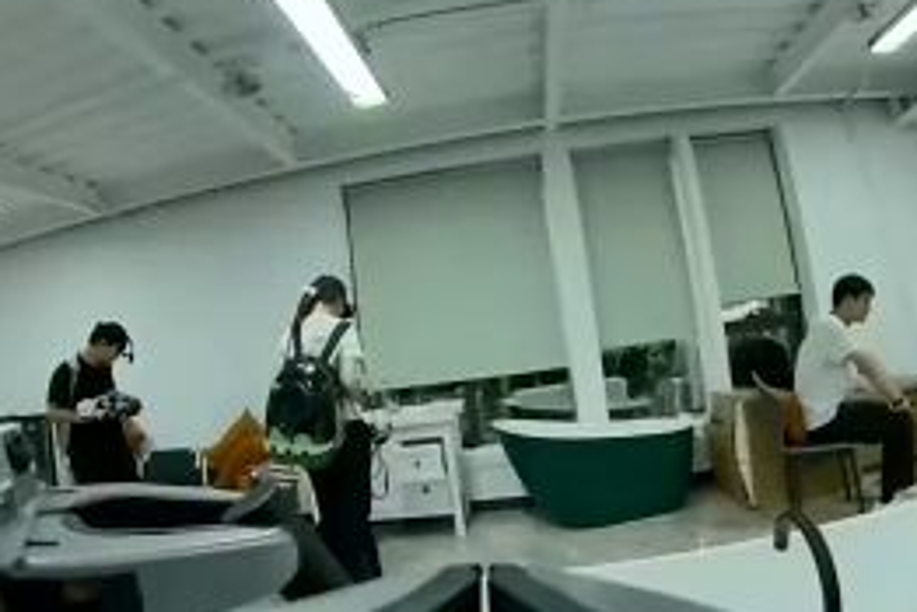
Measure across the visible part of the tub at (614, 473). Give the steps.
Actual size ≈ 101.1 cm
Edges: (520, 474), (692, 470)
Apparent size = sqrt((692 - 520)^2 + (474 - 470)^2) = 172 px
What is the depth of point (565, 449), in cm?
284.4
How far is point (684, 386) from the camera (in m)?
3.620
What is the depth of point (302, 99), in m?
3.042
